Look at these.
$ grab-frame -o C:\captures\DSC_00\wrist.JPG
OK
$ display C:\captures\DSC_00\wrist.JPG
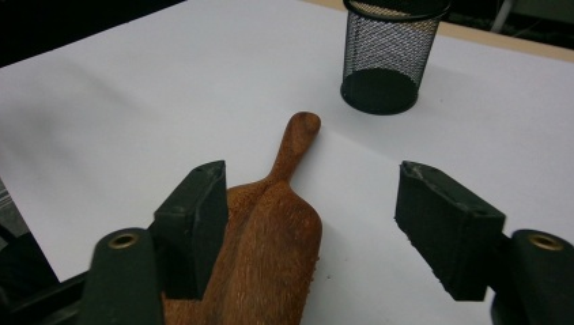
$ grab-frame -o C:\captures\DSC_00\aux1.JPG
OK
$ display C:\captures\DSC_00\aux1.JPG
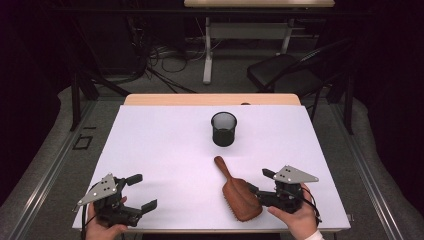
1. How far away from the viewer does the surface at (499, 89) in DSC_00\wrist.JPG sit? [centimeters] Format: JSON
{"estimate_cm": 31.8}
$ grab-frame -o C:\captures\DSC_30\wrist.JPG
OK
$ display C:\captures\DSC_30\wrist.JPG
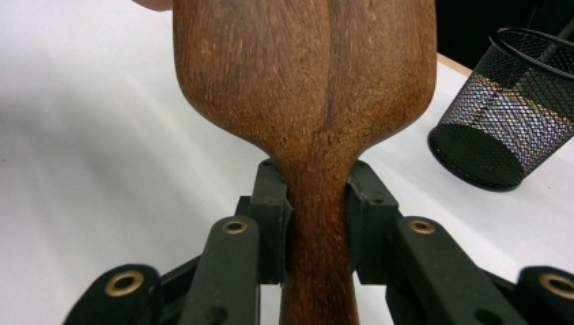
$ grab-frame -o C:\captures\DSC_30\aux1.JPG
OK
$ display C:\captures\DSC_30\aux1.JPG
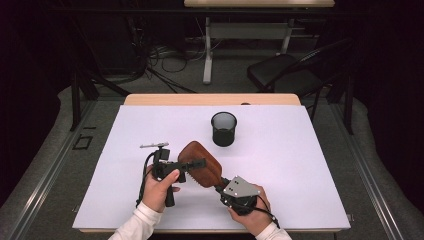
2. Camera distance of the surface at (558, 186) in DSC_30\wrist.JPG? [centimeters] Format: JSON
{"estimate_cm": 25.7}
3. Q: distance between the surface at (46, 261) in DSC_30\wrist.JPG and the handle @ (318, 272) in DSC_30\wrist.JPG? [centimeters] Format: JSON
{"estimate_cm": 14.1}
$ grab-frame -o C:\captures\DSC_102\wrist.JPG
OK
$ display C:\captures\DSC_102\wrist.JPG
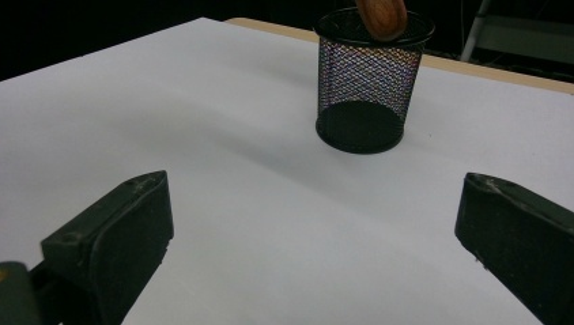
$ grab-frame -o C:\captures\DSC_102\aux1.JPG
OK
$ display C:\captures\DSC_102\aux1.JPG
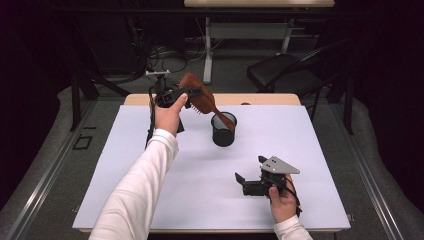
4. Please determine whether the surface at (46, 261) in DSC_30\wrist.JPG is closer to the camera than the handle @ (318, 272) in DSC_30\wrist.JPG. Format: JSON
{"estimate": false}
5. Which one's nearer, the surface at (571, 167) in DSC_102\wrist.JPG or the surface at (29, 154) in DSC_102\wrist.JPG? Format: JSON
{"estimate": "surface at (571, 167) in DSC_102\\wrist.JPG"}
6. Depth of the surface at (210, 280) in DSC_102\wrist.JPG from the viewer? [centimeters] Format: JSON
{"estimate_cm": 17.6}
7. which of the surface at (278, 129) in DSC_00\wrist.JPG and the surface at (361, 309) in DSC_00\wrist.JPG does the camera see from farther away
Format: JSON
{"estimate": "surface at (278, 129) in DSC_00\\wrist.JPG"}
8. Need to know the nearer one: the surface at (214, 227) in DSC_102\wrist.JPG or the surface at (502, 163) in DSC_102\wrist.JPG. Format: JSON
{"estimate": "surface at (214, 227) in DSC_102\\wrist.JPG"}
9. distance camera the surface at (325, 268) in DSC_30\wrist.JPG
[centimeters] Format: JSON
{"estimate_cm": 7.7}
